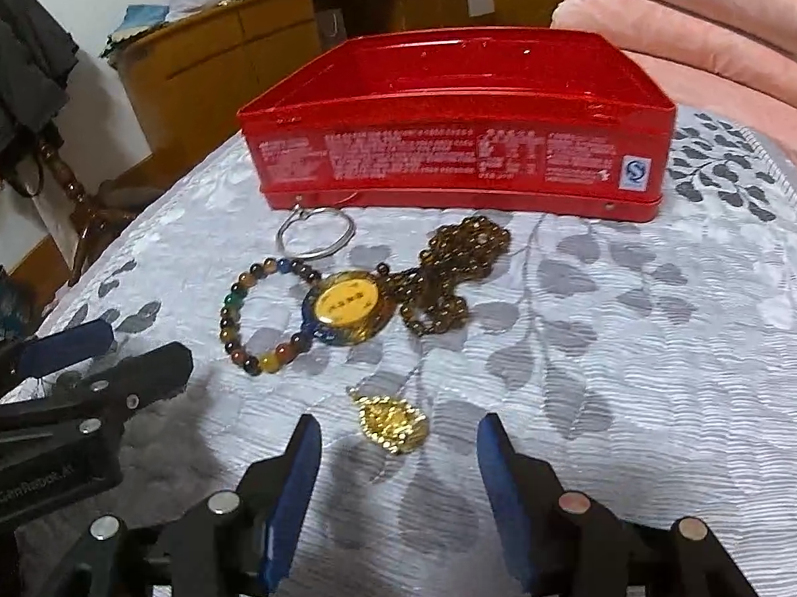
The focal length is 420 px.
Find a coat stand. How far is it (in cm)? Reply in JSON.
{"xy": [65, 177], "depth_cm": 104.6}
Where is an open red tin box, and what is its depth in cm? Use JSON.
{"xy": [460, 152], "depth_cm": 19.7}
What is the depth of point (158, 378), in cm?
13.4
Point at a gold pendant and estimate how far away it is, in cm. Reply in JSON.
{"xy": [394, 423], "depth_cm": 13.7}
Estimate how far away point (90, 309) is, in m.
0.220
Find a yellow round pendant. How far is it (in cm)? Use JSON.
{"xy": [346, 305], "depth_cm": 17.2}
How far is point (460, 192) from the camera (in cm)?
21.3
